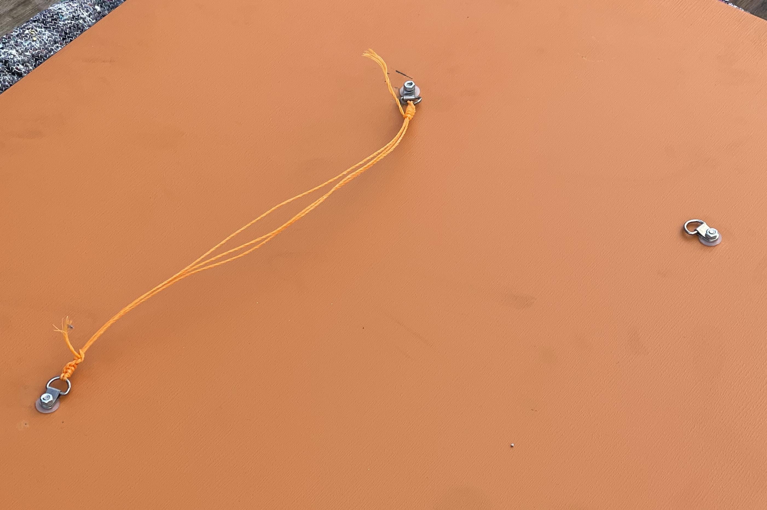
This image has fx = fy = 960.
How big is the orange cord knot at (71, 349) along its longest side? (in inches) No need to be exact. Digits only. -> 2
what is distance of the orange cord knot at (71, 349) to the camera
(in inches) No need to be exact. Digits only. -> 30
